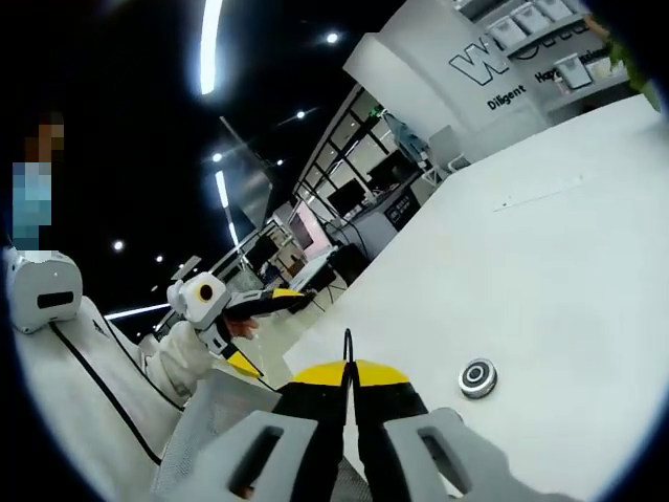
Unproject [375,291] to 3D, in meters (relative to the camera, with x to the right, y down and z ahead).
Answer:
(0.107, 0.107, 0.567)

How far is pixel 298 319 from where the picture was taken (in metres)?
3.469

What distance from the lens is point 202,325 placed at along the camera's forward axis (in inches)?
10.53

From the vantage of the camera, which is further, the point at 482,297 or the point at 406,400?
the point at 482,297

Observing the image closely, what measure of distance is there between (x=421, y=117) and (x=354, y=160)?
2.253 metres

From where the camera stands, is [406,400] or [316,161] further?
[316,161]

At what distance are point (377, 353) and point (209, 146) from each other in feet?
10.810

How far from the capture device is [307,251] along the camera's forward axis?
1.062 meters

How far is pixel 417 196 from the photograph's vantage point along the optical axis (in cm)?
237.9

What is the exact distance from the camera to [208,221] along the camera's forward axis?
161.91 inches

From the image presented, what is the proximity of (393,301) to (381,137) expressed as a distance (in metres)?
3.721

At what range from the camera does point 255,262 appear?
3.679 meters

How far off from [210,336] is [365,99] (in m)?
3.968

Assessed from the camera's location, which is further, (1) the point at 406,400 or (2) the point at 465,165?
(2) the point at 465,165

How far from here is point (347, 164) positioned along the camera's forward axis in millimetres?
4395

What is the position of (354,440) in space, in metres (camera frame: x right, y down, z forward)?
(0.022, 0.244, 0.208)

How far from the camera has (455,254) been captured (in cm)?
42.5

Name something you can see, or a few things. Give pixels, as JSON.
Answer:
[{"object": "ring", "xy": [478, 378]}]
